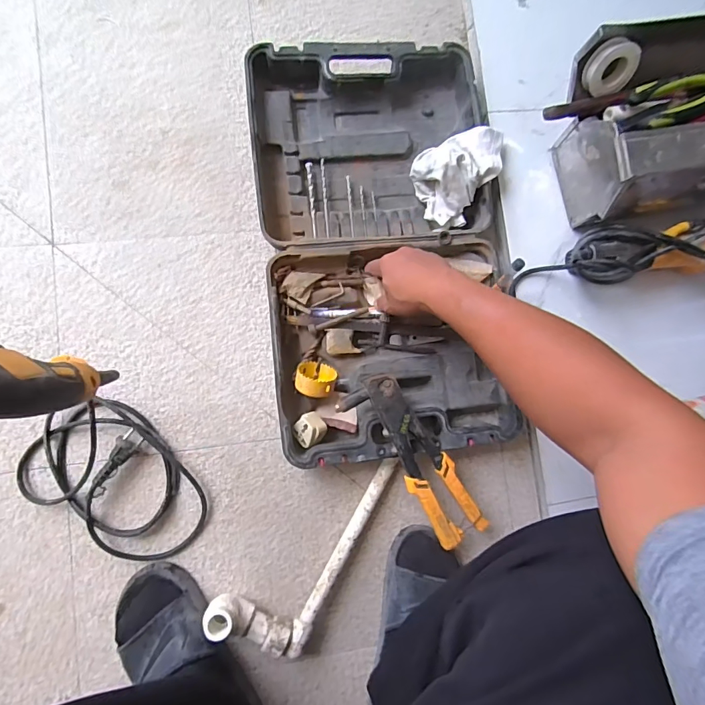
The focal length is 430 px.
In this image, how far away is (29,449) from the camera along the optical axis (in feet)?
1.881

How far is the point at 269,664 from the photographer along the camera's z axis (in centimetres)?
59.1

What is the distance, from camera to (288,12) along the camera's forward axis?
2.275 ft

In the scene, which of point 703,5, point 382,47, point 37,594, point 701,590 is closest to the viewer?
point 701,590

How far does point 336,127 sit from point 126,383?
1.622 feet

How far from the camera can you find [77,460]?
1.907 feet

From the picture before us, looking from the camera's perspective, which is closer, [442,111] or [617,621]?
[617,621]

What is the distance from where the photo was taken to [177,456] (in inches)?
23.38

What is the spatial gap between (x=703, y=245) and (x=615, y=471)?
56.7 centimetres

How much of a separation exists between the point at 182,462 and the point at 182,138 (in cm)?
47.1

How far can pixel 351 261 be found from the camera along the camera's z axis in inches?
24.15

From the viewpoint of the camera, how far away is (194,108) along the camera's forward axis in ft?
2.133

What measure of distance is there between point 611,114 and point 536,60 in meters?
0.195

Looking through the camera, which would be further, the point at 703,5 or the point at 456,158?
the point at 703,5

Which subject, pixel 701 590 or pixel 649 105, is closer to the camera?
pixel 701 590

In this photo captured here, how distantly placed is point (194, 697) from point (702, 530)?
19.40 inches

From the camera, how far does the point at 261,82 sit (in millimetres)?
641

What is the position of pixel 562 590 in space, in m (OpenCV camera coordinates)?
(0.139, 0.157, 0.286)

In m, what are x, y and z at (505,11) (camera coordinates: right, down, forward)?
(0.259, -0.579, 0.733)

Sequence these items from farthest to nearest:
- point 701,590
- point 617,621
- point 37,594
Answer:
point 37,594 > point 617,621 > point 701,590

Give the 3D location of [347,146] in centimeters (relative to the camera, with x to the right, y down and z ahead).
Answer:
(-0.8, -31.6, 66.3)

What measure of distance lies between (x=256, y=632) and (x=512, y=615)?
38.1cm

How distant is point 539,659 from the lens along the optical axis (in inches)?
10.94
